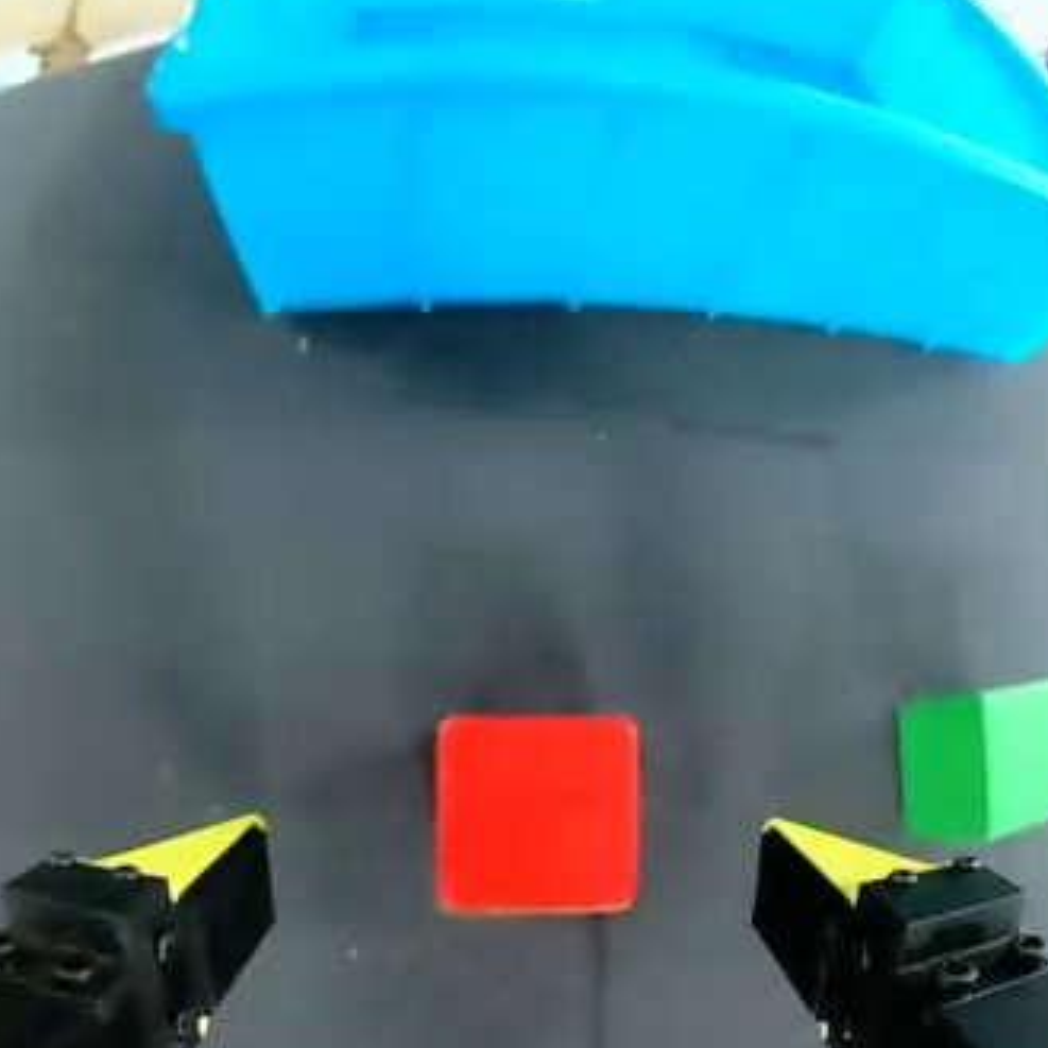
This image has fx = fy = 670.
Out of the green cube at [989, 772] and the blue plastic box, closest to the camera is the blue plastic box.
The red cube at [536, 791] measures three centimetres across.
